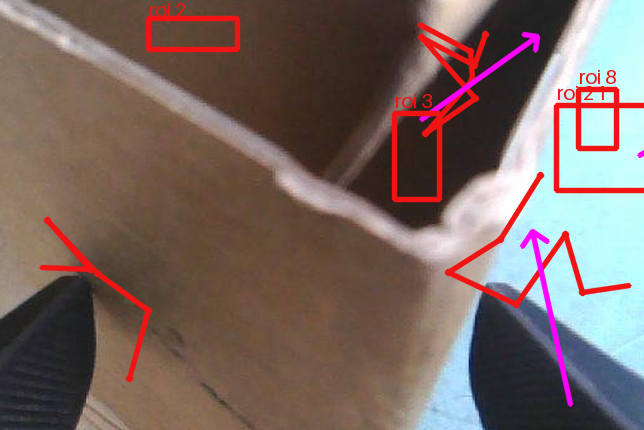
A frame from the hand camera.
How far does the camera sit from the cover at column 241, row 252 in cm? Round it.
8
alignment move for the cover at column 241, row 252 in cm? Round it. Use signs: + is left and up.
[1, 3]
